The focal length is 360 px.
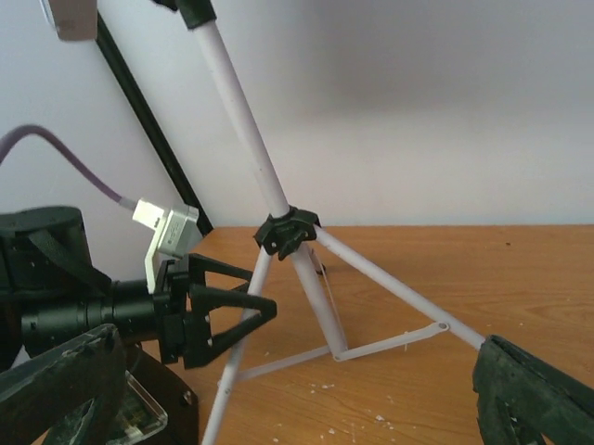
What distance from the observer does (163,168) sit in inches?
38.00

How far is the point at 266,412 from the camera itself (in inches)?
17.92

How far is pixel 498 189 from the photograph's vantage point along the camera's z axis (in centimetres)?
58.7

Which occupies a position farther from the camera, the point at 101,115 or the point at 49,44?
the point at 101,115

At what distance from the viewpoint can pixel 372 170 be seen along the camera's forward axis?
2.245 feet

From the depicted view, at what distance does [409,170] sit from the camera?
646 millimetres

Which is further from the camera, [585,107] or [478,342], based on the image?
[585,107]

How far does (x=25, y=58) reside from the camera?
0.717 metres

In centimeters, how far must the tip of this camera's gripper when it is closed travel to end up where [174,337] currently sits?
22.7

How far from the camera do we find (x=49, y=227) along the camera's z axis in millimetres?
265

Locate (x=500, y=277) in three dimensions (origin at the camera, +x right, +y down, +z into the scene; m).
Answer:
(0.289, 0.080, 0.510)

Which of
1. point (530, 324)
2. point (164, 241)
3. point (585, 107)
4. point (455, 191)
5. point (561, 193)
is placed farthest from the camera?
point (455, 191)

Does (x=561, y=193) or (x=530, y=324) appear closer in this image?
(x=530, y=324)

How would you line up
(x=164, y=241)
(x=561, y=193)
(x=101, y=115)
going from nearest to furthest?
1. (x=164, y=241)
2. (x=561, y=193)
3. (x=101, y=115)

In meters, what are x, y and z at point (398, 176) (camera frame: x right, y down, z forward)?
(0.186, -0.081, 0.664)

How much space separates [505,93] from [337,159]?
303mm

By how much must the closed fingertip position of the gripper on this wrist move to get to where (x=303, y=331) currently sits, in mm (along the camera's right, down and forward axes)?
(8, 136, 458)

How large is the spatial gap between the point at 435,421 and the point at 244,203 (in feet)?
2.178

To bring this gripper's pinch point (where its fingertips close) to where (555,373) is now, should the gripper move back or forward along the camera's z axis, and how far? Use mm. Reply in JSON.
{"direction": "back", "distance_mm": 25}

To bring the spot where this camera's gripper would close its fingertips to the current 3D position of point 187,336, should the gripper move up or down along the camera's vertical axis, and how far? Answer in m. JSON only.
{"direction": "down", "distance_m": 0.058}

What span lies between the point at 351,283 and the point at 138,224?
0.581m

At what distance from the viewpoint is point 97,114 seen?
2.722 feet

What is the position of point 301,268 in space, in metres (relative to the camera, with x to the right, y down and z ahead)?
(0.005, 0.048, 0.370)

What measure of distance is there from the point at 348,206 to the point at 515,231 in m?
0.308

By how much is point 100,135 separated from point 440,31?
0.736 metres

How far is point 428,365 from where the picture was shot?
0.433 m

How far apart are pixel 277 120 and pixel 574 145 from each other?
0.492 metres
